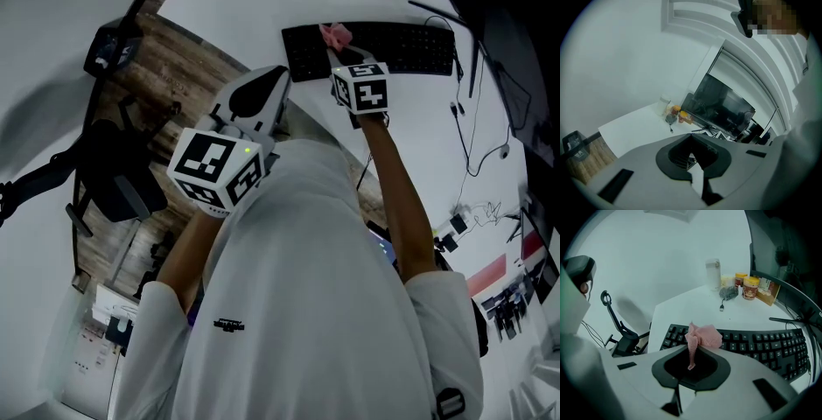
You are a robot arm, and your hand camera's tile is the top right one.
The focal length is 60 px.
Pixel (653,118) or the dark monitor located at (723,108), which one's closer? pixel (653,118)
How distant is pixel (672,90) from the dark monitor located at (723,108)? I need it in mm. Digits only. 566
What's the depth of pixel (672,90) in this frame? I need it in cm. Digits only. 69.5
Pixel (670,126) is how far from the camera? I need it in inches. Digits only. 17.1
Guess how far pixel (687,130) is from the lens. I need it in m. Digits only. 0.492
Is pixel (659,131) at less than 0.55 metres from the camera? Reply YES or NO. YES
